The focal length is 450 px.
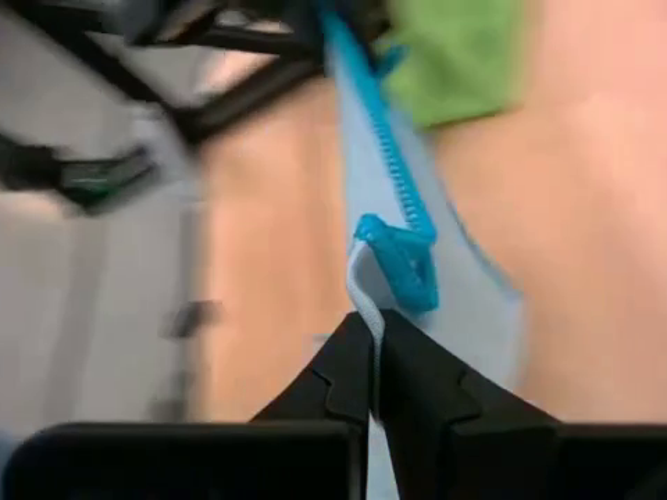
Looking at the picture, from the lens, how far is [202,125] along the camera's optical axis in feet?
2.091

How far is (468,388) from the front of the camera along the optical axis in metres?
0.068

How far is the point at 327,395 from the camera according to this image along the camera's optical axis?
0.065 metres

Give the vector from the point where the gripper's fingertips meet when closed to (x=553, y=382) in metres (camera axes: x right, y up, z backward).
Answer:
(0.142, -0.071, -0.198)

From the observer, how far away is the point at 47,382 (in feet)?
6.676

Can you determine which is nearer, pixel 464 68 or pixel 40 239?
pixel 464 68

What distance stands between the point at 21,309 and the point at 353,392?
120.17 inches

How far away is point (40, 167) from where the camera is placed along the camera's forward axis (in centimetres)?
64.6

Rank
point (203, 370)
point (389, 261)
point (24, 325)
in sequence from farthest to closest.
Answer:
point (24, 325), point (203, 370), point (389, 261)

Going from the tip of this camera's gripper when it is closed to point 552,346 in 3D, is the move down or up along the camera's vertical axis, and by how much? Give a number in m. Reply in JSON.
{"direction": "down", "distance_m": 0.048}

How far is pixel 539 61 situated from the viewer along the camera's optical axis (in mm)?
415

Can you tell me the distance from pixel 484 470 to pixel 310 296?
1.313ft

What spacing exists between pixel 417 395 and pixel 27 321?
2.924m

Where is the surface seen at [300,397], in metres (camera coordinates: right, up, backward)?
(-0.005, -0.021, -0.064)

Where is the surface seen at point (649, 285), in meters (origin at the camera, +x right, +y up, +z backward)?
(0.210, -0.024, -0.301)

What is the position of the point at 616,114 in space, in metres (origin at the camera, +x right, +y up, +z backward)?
(0.224, 0.107, -0.359)

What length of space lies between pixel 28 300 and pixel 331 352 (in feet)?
9.828

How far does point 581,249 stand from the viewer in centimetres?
33.3

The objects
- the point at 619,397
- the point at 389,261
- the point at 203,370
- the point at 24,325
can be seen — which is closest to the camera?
the point at 389,261

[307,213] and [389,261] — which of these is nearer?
[389,261]

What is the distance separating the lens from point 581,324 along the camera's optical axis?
31.2cm

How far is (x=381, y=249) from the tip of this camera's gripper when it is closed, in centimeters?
2.0

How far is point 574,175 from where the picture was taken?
0.357m

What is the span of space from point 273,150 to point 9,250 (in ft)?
10.360

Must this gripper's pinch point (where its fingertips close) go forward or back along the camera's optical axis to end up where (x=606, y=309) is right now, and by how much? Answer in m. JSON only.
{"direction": "forward", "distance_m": 0.200}

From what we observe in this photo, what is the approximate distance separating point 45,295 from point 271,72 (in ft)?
7.910

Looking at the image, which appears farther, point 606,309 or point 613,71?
point 613,71
